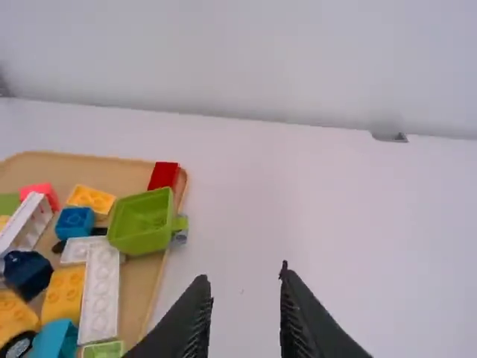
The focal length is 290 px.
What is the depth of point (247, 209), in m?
0.392
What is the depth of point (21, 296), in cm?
26.9
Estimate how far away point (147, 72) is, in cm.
53.5
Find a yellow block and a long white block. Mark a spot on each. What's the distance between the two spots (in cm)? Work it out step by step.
Yellow block: at (62, 294), depth ≈ 27.0 cm
Long white block: at (100, 298), depth ≈ 27.1 cm
Difference in the image plane ≈ 3.5 cm
Depth difference = 27.1 - 27.0 = 0.1 cm
Straight-line distance = √(difference in the image plane² + depth difference²) = √(3.5² + 0.1²) = 3.5 cm
